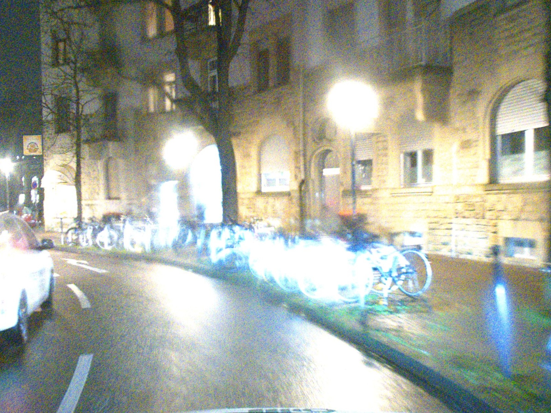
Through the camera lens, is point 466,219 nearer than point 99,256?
Yes

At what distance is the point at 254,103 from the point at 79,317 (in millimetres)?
14309

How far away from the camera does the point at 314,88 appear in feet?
60.1

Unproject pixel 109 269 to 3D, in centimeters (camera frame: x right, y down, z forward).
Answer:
(-408, 149, 1363)

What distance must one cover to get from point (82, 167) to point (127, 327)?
60.9 feet

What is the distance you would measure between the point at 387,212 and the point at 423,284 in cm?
679

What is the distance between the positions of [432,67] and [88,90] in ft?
66.9

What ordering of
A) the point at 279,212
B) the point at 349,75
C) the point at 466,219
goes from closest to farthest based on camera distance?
the point at 466,219 → the point at 349,75 → the point at 279,212

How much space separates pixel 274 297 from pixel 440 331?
3.66 meters

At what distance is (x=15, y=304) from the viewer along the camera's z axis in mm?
5747

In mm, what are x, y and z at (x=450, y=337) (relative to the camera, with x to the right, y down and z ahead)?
(1918, 1366, 6133)

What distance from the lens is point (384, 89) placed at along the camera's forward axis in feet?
47.2

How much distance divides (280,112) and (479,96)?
8.48 metres

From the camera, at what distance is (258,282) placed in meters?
11.0

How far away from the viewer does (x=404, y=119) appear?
15.3 m

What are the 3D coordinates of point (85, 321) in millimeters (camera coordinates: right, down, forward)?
(-2563, 1483, 7460)

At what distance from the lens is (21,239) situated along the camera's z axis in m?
6.88

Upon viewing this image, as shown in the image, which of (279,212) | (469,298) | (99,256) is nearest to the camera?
(469,298)

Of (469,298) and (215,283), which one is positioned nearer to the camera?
(469,298)

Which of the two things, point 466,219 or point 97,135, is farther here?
point 97,135

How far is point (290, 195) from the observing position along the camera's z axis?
1934cm

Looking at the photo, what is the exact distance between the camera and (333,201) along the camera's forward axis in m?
18.5

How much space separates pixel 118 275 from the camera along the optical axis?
12.9m
